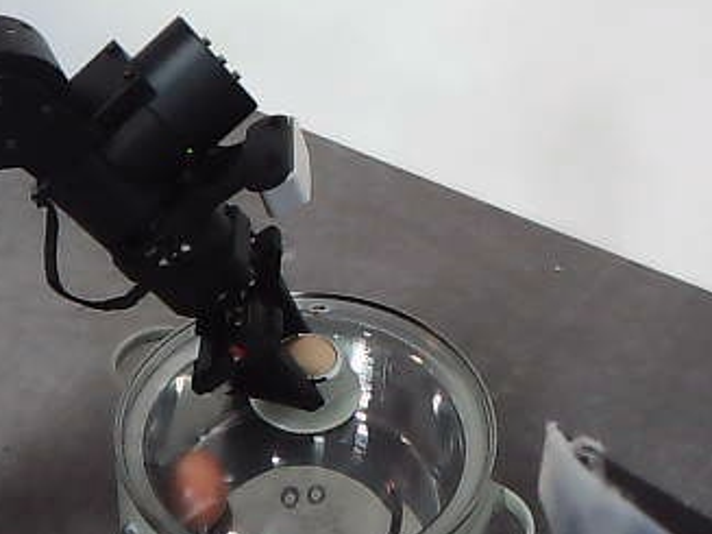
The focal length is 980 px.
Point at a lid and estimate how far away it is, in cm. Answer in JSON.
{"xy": [279, 493], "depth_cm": 70.0}
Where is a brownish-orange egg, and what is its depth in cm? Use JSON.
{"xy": [199, 476], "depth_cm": 66.1}
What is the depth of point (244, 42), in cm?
112.8
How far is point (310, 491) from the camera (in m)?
0.700
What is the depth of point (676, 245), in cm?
91.7
